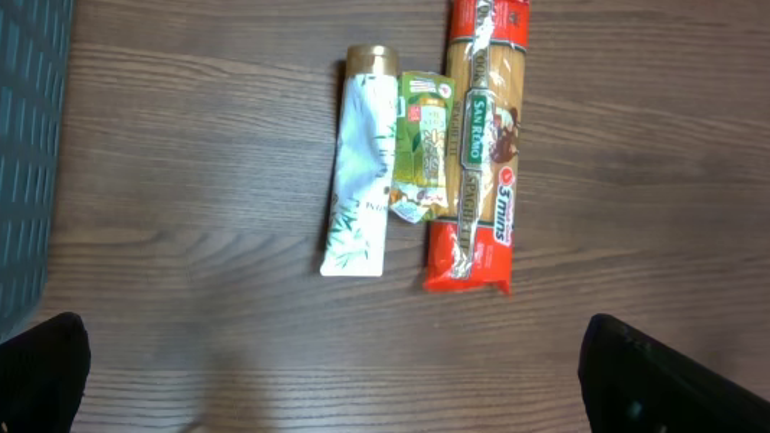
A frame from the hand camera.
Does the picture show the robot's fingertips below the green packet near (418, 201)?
yes
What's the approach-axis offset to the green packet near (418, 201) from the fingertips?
30.3 cm
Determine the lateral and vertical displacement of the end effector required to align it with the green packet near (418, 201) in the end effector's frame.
8.4 cm right; 13.8 cm down
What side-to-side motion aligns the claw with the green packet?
8.4 cm right
